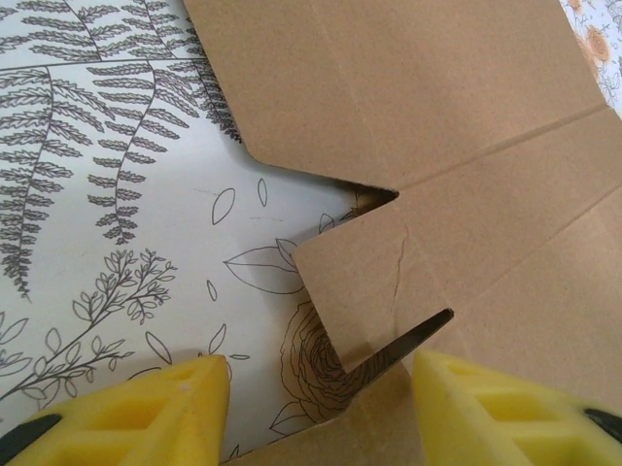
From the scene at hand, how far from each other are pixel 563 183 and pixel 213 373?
15.9 cm

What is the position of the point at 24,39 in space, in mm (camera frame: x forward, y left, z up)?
(94, 73, 49)

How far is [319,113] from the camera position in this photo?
12.2cm

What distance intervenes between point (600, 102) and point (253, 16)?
179 millimetres

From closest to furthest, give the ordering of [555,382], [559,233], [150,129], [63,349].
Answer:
[63,349] < [150,129] < [555,382] < [559,233]

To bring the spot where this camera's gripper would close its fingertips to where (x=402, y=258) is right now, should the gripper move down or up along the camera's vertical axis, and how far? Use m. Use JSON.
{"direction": "up", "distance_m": 0.027}

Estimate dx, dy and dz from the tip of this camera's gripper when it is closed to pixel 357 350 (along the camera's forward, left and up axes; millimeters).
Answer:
(17, -11, 0)

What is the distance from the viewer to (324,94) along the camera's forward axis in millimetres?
124

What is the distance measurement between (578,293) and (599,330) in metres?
0.02

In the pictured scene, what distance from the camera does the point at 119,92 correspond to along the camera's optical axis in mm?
102

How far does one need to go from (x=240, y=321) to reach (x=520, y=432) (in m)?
0.07

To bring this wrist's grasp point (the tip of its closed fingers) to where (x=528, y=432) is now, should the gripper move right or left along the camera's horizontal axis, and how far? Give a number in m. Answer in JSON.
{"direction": "right", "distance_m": 0.031}

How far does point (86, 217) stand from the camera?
0.300 ft

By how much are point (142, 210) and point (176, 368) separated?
0.04m

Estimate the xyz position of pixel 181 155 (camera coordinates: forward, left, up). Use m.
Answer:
(0.107, 0.038, 0.022)

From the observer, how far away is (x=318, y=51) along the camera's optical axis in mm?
126

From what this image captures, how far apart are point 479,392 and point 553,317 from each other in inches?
3.33

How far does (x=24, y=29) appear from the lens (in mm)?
95

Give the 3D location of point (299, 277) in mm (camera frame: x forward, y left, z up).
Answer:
(116, 4, -13)

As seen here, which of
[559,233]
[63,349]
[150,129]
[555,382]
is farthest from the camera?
[559,233]

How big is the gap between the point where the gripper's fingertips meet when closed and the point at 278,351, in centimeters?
1.8

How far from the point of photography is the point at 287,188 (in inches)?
4.78

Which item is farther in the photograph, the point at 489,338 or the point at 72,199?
the point at 489,338

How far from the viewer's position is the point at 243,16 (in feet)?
0.41

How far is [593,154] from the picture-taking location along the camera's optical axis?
0.18 meters

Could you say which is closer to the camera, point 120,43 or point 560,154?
point 120,43

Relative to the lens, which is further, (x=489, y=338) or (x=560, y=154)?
(x=560, y=154)
